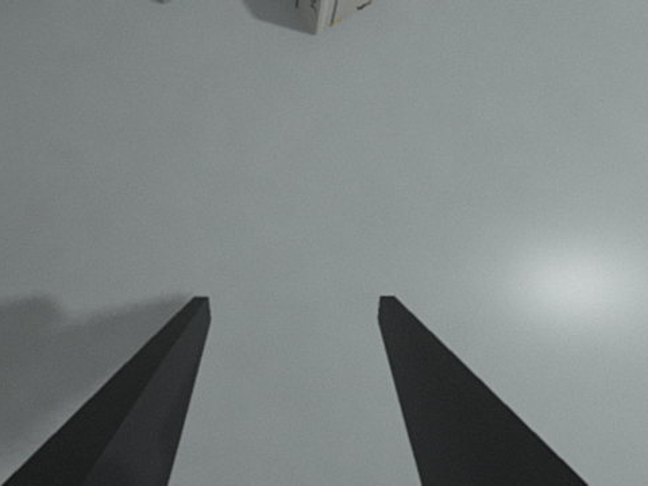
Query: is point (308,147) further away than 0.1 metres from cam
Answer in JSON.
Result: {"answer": true}
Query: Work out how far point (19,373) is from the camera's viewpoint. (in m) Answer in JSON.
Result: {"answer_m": 0.144}
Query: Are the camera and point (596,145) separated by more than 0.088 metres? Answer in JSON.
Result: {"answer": true}
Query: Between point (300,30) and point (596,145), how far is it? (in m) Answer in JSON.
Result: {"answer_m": 0.165}
